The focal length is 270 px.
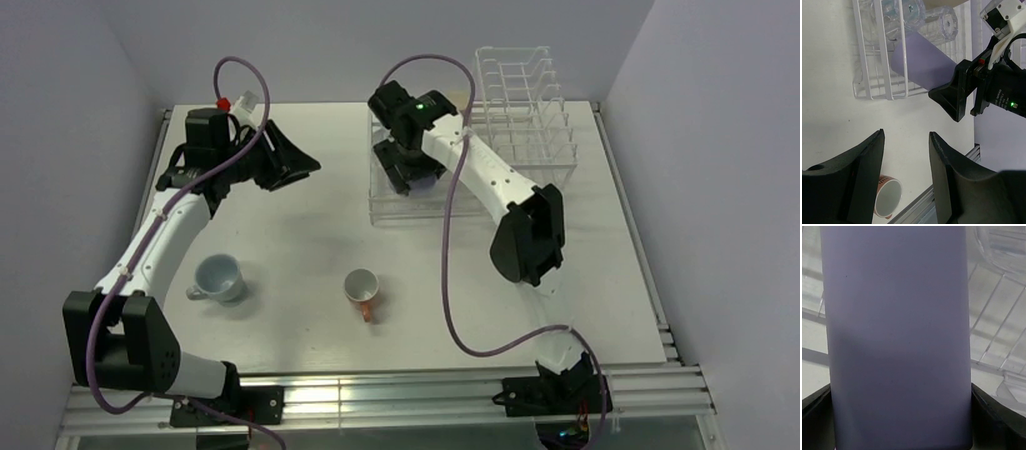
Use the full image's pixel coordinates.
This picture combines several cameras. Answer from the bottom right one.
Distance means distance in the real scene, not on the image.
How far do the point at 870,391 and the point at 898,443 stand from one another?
24 mm

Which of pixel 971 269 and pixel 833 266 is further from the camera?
pixel 971 269

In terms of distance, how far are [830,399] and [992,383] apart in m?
0.264

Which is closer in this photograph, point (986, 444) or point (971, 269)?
point (986, 444)

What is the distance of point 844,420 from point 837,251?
66 millimetres

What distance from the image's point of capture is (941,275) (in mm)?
106

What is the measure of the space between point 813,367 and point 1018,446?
25.3cm

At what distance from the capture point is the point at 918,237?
105 mm

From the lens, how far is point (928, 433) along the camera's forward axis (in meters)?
0.103

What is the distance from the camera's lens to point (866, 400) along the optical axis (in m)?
0.102

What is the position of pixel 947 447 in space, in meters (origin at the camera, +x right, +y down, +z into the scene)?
(0.014, 0.044, 0.105)

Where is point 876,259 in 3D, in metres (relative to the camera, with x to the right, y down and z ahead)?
(-0.014, -0.030, 0.103)

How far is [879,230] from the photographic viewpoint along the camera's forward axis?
0.340ft

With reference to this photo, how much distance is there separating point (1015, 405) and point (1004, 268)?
0.135 m

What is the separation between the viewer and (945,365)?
10.6 centimetres

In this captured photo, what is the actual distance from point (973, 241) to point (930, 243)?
0.535 ft

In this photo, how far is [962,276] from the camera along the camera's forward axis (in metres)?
0.109

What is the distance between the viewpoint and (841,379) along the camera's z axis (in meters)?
0.104

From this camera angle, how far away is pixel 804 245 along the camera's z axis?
0.226 metres

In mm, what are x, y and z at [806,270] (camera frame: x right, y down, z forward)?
(-95, -59, 235)

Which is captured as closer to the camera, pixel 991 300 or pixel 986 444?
pixel 986 444
